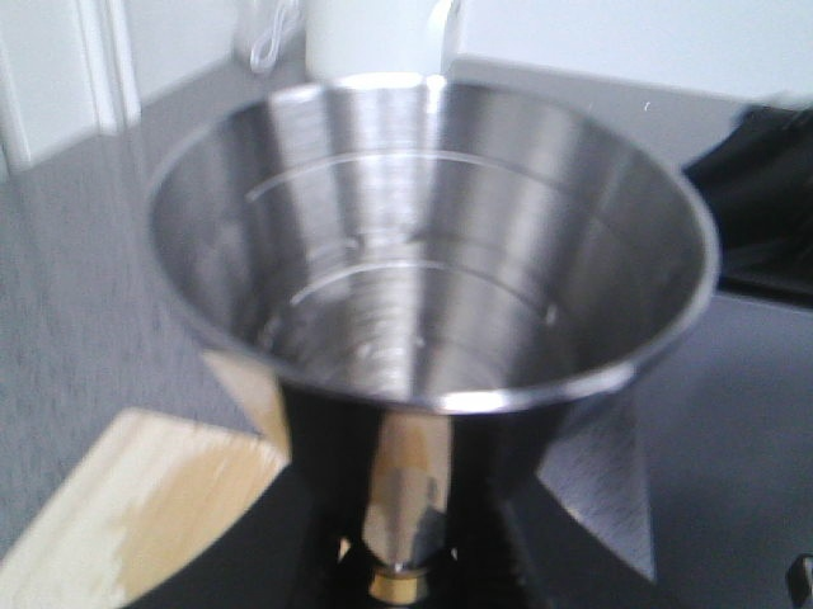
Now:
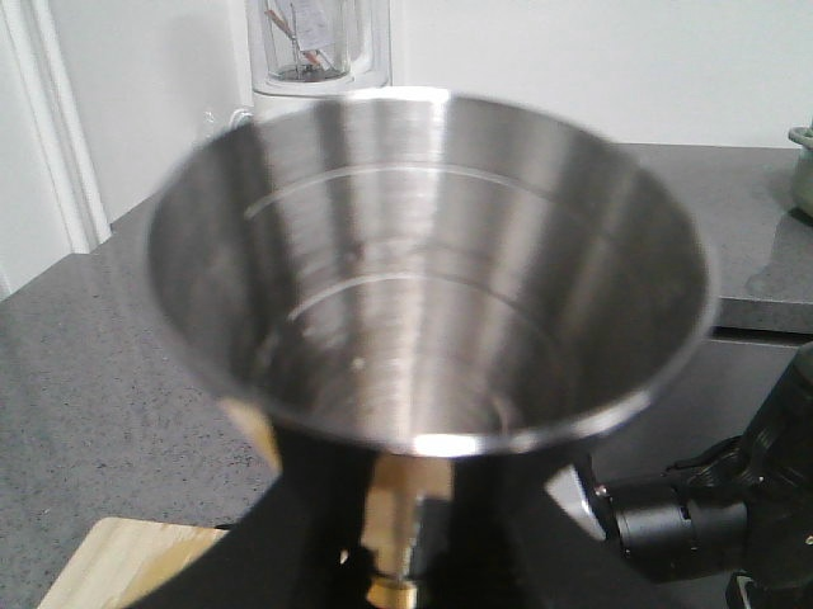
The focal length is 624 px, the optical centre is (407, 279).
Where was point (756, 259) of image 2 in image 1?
out of view
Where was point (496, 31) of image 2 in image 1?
out of view
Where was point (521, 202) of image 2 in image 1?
moved
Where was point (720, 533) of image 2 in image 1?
moved
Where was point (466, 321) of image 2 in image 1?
moved
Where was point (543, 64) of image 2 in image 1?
out of view
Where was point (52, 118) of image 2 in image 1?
out of view
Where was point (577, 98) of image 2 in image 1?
[648, 42]
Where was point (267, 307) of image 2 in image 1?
moved
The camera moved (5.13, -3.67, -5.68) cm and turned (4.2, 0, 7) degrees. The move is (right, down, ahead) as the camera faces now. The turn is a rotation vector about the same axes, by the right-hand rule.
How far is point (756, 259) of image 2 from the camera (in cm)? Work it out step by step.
Match in image 1: out of view, so can't triangulate
Depth ≈ 79.4 cm
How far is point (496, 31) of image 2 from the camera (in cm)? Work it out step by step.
Match in image 1: out of view, so can't triangulate
Depth ≈ 112.3 cm
